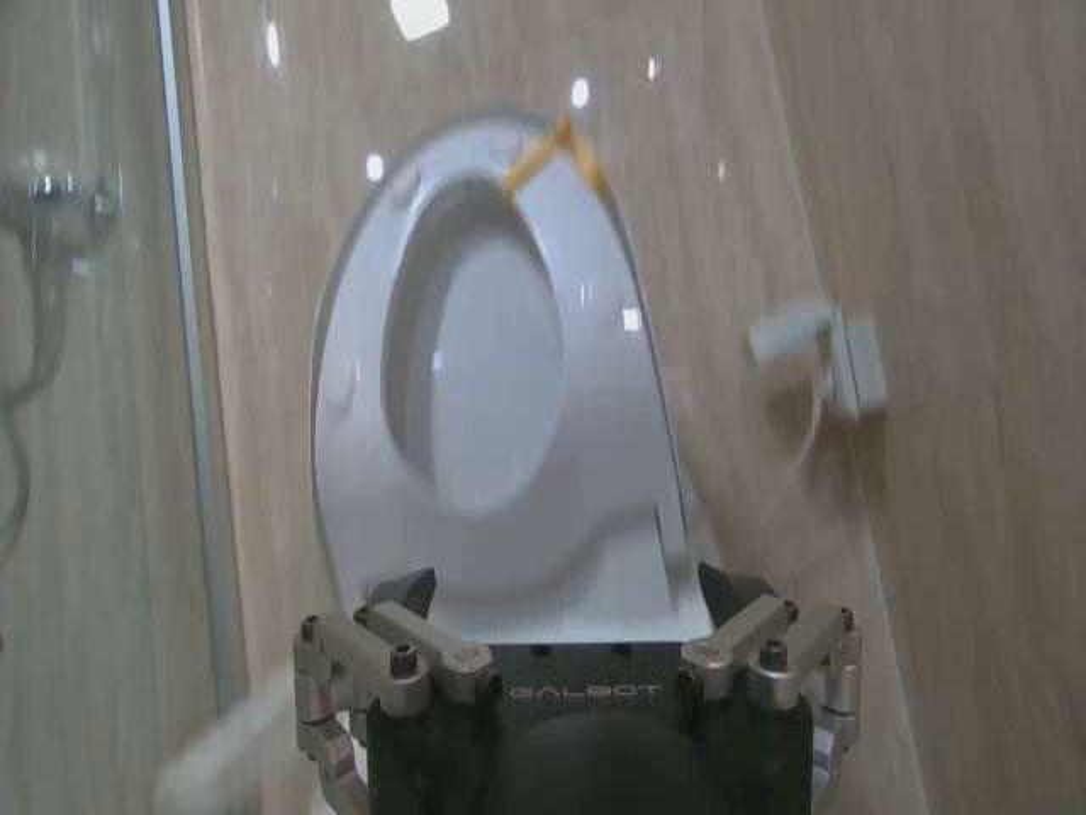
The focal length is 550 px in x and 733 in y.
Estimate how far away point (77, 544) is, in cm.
98.4
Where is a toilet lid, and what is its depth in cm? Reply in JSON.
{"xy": [492, 437], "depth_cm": 61.2}
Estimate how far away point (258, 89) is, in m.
1.030
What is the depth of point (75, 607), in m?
0.857
